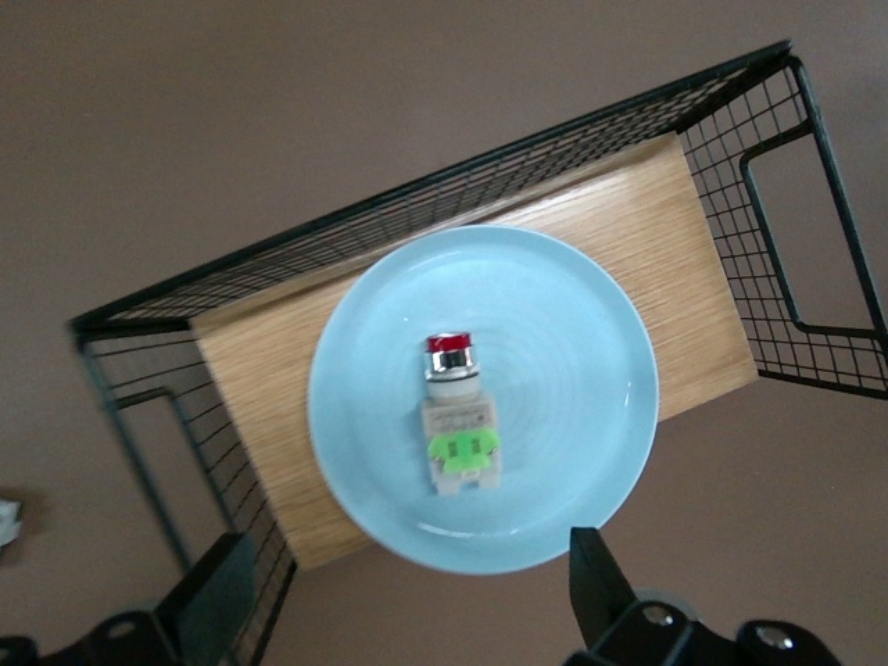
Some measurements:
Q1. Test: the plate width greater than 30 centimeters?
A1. no

